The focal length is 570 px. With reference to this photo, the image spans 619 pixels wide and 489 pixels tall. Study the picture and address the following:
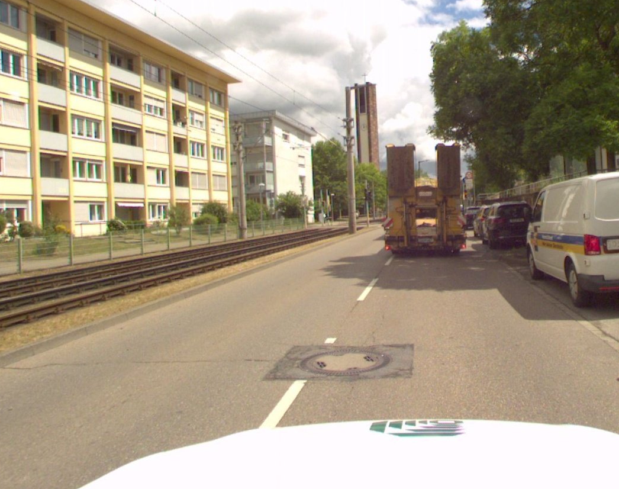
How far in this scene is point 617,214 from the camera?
23.8 feet

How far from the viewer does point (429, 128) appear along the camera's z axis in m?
19.0

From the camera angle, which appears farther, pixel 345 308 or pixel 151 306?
pixel 151 306

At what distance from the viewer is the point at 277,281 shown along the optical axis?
1314 cm

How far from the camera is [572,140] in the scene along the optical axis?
11182 millimetres

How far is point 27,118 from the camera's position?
112 ft

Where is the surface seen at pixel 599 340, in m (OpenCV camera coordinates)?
(3.25, 1.06, 6.04)

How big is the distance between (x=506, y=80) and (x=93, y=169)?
3210 cm

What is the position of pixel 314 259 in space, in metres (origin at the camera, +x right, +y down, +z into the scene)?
(0.30, 0.44, 18.90)

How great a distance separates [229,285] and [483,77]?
7.69 metres

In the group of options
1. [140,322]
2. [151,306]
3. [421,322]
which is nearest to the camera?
[421,322]

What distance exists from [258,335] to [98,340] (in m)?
2.02

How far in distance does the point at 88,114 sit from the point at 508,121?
31714 millimetres

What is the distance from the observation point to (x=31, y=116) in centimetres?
3429

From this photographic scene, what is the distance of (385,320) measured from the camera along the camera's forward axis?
7.90m

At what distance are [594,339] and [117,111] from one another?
3973 cm

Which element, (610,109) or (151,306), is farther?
(610,109)

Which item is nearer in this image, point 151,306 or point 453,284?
point 151,306

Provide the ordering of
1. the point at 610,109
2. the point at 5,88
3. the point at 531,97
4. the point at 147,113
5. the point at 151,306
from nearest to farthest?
the point at 151,306, the point at 610,109, the point at 531,97, the point at 5,88, the point at 147,113

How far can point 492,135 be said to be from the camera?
13629 millimetres

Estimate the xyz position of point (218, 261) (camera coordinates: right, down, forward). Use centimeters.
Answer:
(-328, 61, 2300)

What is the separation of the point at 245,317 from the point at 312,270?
21.4ft

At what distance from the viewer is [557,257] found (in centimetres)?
890
